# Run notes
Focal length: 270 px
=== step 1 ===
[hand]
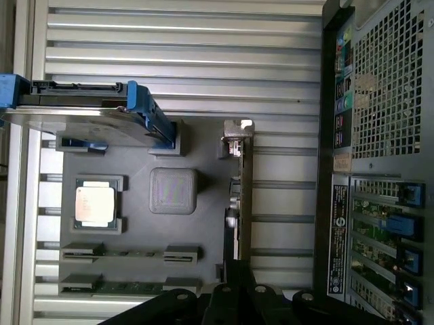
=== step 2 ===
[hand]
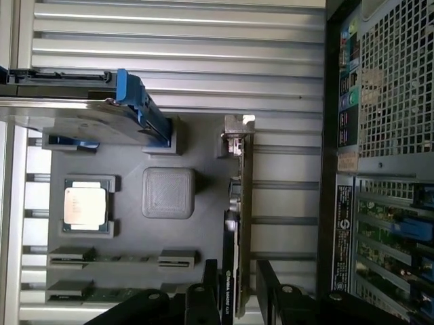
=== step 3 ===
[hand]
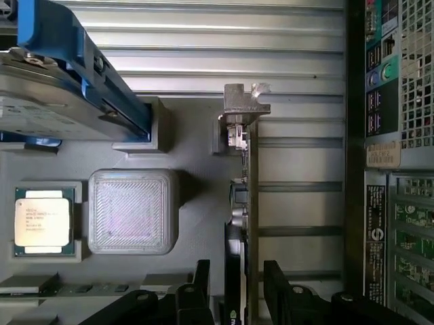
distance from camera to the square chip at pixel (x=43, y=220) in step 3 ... 0.207m.
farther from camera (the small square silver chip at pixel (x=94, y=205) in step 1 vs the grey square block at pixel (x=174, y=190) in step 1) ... The small square silver chip.
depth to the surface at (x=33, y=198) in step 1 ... 0.312m.
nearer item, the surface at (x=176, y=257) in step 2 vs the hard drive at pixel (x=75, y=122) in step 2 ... The hard drive at pixel (x=75, y=122) in step 2.
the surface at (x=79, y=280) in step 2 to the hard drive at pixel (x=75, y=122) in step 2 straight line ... 0.189m.
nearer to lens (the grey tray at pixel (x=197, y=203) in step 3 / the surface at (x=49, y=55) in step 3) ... The surface at (x=49, y=55) in step 3.
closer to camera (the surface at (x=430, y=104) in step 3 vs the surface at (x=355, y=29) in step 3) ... The surface at (x=430, y=104) in step 3.
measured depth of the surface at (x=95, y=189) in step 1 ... 0.289m.
